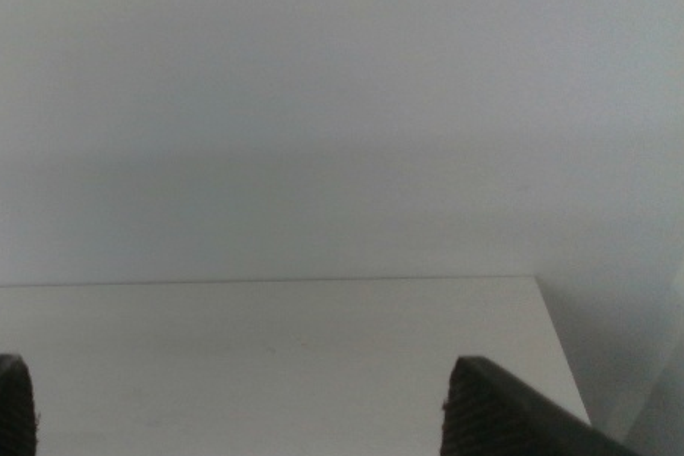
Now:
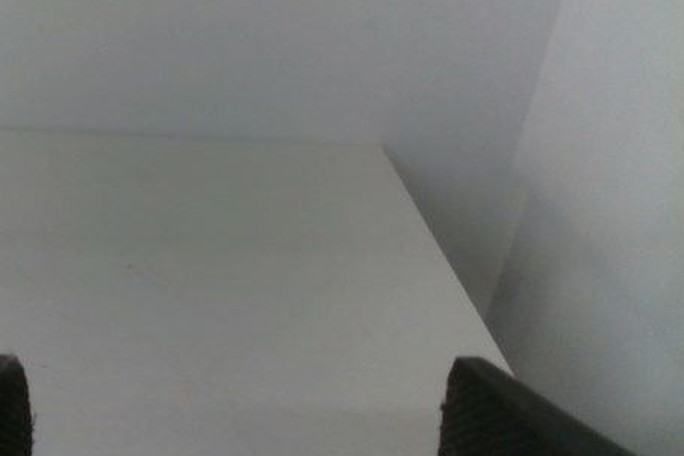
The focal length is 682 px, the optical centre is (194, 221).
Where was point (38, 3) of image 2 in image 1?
[192, 192]
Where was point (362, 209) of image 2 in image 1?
hidden
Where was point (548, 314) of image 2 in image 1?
out of view
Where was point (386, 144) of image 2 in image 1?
[535, 277]
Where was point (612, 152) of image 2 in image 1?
out of view
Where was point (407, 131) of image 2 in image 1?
[558, 265]
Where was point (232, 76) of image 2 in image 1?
[376, 233]
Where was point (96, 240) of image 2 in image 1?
[267, 448]
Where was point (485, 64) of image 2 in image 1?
[642, 208]
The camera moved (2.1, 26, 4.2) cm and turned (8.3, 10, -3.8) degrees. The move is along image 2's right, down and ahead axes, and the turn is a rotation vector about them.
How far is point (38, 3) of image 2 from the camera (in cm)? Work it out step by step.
Same point in image 1: (192, 192)
Lens distortion: small
Without the rotation = (192, 192) rotated by (-8.3, -10, 3.8) degrees = (70, 287)
Parallax in y = 287 - 3 = 284 px
Pixels from centre = 287 - 221 = 66 px
Depth = (focal length * move down - pixels from centre * move ahead) / parallax = (682 * 26 - 66 * 4.2) / 284 = (17732 - 277.2) / 284 = 17454.8 / 284 = 61.5 cm
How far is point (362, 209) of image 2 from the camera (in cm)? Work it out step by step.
Same point in image 1: hidden, so can't triangulate
Depth by eye ≈ 56.9 cm
